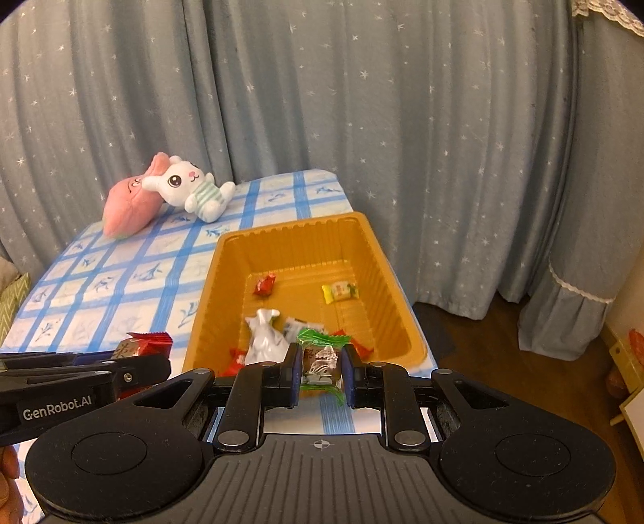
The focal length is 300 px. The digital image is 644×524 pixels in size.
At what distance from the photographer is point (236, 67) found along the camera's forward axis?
619mm

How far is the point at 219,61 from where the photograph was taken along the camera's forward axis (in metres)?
0.61

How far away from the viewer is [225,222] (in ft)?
1.97

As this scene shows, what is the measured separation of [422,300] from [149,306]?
3.864 feet

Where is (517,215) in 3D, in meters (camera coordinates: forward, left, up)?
(0.906, -0.710, 0.231)

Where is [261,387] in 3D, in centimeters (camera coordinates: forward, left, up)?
(8.1, 1.7, -3.0)

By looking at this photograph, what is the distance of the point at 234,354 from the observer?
0.30 metres

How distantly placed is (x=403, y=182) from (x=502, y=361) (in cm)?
84.9

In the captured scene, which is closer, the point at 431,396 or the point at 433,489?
the point at 433,489

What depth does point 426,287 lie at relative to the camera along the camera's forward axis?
127.9 cm

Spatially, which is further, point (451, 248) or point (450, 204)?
point (451, 248)

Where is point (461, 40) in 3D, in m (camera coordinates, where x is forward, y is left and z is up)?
(0.624, -0.427, 0.728)

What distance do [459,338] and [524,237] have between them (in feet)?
1.73

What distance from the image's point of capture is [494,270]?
1068 millimetres

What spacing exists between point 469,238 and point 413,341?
38.13 inches

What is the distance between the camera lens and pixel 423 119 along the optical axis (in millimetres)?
815

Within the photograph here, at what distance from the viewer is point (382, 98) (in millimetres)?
713

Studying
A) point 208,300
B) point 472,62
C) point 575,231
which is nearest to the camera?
point 208,300

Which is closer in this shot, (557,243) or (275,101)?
(275,101)

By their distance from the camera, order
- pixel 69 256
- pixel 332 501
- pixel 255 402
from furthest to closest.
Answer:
1. pixel 69 256
2. pixel 255 402
3. pixel 332 501

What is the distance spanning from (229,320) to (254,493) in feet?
1.05

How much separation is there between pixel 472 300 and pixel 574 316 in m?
0.48

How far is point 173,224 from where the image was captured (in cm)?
64.0
